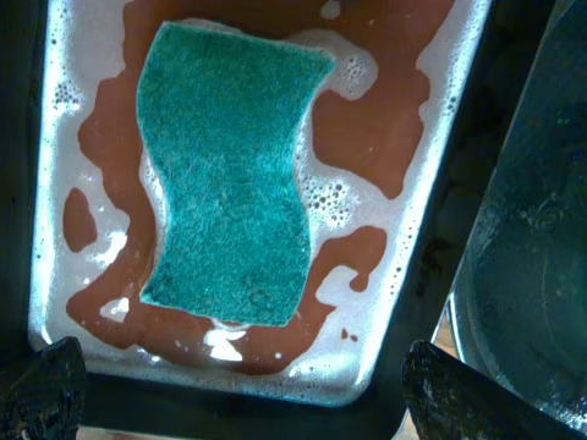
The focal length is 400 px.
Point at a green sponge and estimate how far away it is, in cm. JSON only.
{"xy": [231, 183], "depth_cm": 17.6}
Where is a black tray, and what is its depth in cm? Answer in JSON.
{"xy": [536, 245], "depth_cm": 19.6}
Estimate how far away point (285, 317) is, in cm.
19.7
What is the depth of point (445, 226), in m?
0.178
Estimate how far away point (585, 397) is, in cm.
22.0
